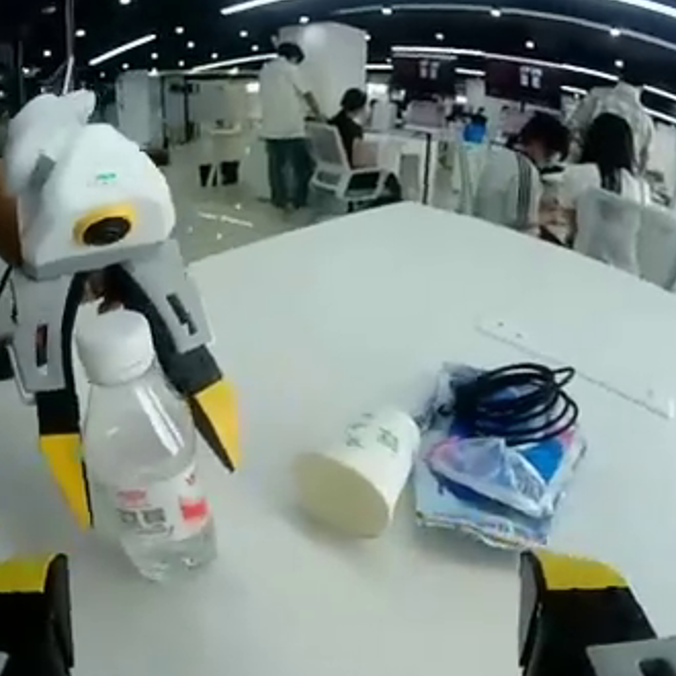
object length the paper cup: 83 mm
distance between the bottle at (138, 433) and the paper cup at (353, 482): 137 mm
